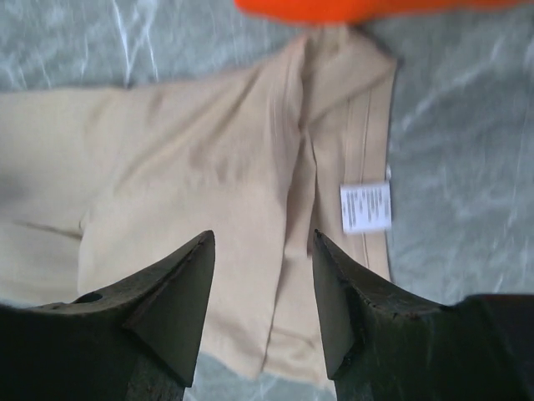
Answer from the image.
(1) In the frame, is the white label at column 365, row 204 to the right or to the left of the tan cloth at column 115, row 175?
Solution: Right.
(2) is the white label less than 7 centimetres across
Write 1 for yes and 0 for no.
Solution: 1
